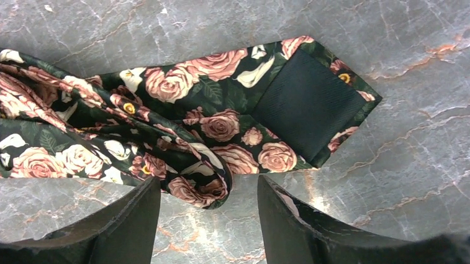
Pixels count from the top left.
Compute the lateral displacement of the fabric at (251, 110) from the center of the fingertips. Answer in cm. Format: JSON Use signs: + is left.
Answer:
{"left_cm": -2.7}
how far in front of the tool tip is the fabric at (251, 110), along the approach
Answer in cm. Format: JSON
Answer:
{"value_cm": 4.1}
